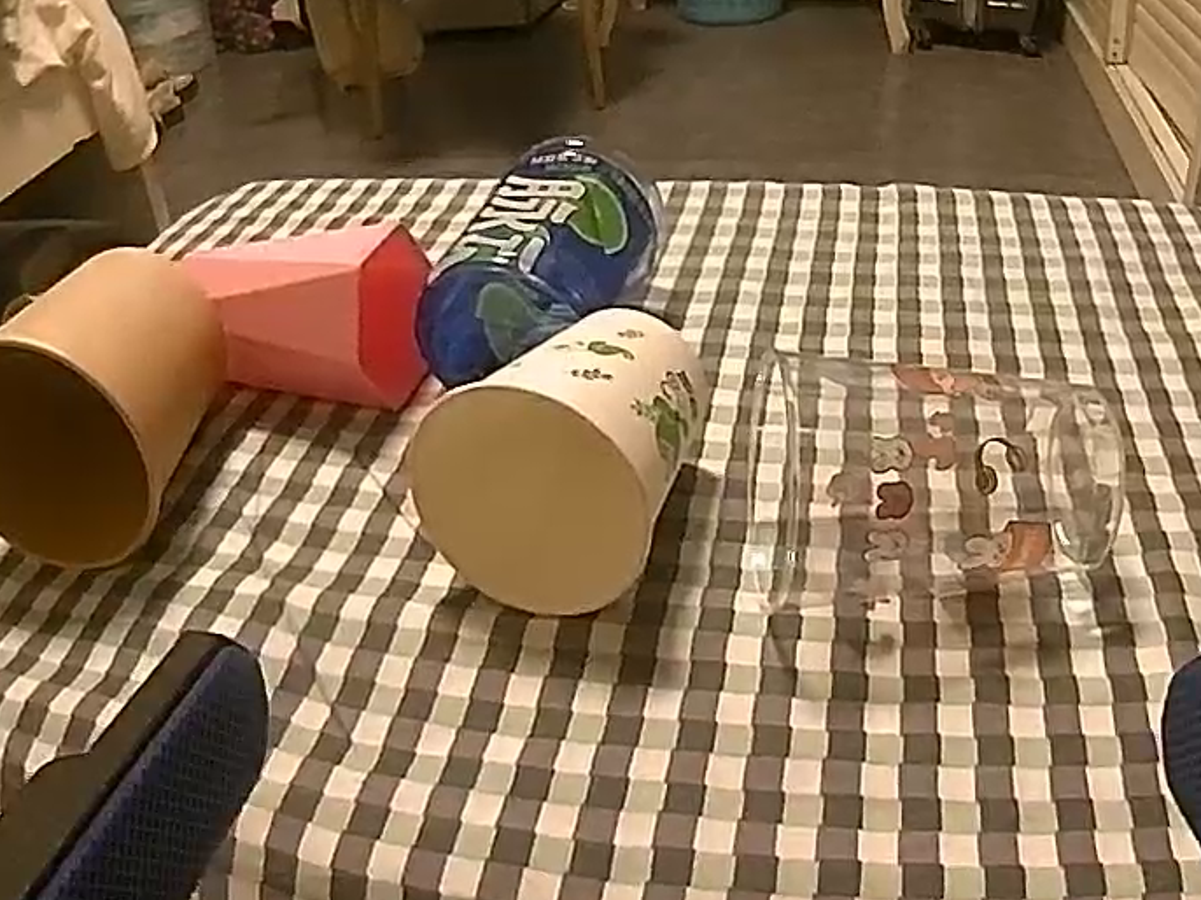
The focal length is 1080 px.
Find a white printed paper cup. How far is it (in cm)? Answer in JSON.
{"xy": [540, 475], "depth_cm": 28.2}
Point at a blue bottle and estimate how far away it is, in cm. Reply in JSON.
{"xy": [559, 239], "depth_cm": 36.9}
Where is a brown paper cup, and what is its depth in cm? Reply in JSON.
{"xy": [72, 412], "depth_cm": 35.8}
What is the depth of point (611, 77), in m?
2.325
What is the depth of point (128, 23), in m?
2.467
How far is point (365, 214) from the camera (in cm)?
54.0
